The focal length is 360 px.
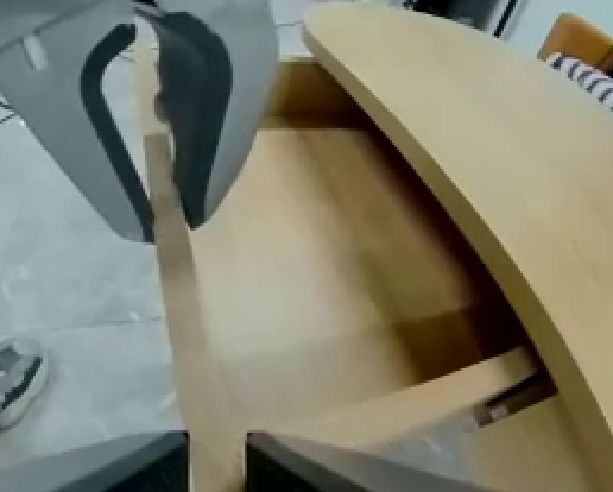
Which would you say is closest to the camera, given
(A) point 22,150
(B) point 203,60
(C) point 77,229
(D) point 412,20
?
(B) point 203,60

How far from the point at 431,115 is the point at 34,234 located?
0.73 metres

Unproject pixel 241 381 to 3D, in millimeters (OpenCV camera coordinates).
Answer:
(-32, 71, 178)

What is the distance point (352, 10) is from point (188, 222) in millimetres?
396

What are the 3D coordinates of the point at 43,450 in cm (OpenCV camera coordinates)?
(-36.5, 30.2, 38.1)

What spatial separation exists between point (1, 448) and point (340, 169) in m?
0.59

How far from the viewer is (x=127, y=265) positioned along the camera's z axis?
2.014 feet

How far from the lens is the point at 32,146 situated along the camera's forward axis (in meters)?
0.75

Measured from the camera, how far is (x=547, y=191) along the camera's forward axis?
0.735 ft

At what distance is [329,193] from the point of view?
0.29m

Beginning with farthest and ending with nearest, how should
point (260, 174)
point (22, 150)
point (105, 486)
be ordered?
point (22, 150)
point (260, 174)
point (105, 486)

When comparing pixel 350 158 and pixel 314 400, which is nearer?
pixel 314 400

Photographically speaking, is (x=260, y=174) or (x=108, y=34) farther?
(x=260, y=174)

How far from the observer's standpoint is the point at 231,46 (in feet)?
0.38

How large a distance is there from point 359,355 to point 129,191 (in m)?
0.15

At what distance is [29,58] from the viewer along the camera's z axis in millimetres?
79

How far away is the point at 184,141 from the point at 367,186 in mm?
192

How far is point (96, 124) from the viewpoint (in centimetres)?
10.4

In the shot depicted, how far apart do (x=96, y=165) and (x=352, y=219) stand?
0.664ft

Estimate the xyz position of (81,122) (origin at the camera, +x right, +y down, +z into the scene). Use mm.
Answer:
(-71, -42, 99)

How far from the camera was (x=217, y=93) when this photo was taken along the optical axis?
12.8 cm

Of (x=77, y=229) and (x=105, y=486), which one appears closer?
(x=105, y=486)

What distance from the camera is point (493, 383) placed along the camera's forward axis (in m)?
0.16
